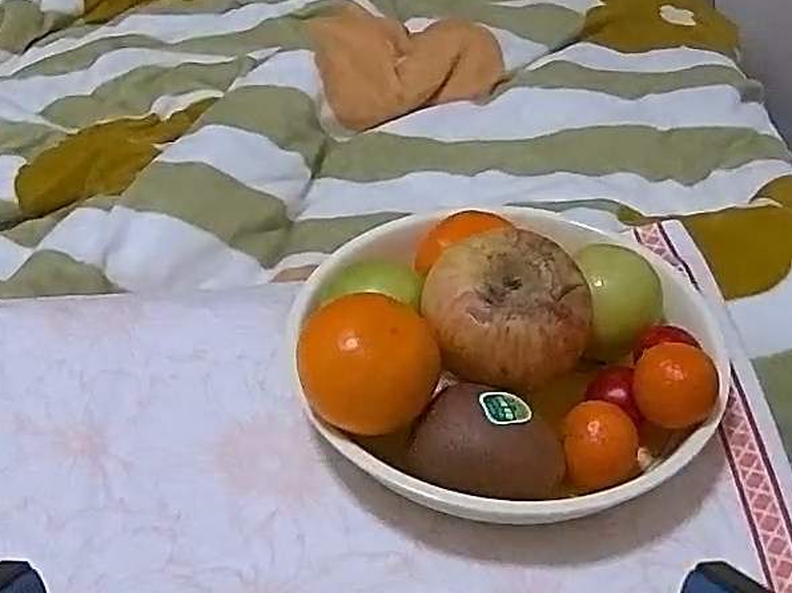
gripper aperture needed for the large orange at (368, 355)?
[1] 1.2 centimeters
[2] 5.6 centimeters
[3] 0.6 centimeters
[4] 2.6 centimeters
[2]
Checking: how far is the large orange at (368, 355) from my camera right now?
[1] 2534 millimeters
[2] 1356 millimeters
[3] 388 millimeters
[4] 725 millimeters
[3]
